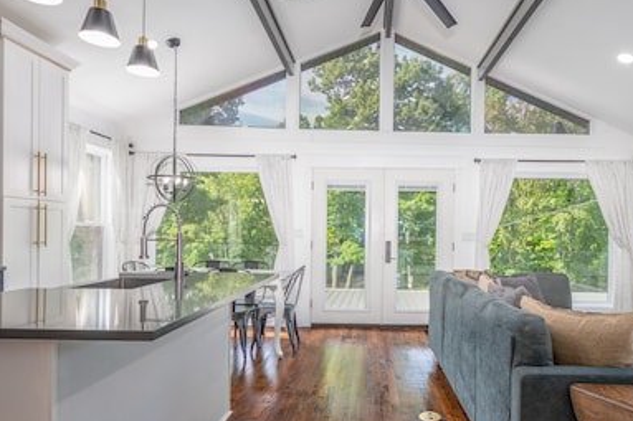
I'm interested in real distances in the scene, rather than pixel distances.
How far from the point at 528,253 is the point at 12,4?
218 inches

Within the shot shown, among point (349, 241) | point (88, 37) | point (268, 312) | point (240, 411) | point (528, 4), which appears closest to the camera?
point (88, 37)

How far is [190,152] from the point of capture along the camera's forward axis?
5.80m

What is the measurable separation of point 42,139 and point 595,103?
550 centimetres

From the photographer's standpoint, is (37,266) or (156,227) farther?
(156,227)

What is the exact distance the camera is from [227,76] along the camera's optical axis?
554cm

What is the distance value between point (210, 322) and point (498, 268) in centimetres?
407

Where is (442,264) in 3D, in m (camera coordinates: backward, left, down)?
(-5.49, -1.63, 0.71)

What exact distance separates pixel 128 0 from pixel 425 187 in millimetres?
3635

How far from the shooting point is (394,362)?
13.3 feet

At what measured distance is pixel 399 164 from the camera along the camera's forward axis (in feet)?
18.3

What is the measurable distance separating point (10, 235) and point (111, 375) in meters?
2.15

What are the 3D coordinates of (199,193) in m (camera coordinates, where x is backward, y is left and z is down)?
(-5.82, 1.43, -0.19)

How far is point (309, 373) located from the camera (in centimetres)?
377

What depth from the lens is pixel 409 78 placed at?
575cm

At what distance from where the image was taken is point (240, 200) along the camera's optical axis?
5.80m

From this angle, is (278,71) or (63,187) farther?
(278,71)

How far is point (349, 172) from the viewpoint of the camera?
5622mm

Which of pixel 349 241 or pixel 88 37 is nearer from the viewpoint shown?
pixel 88 37

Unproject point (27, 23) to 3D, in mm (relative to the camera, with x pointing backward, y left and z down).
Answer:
(-3591, 2066, -1342)

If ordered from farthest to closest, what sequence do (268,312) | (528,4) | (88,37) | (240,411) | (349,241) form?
(349,241)
(268,312)
(528,4)
(240,411)
(88,37)

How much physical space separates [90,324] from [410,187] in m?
4.68

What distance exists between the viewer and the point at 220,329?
9.41 ft
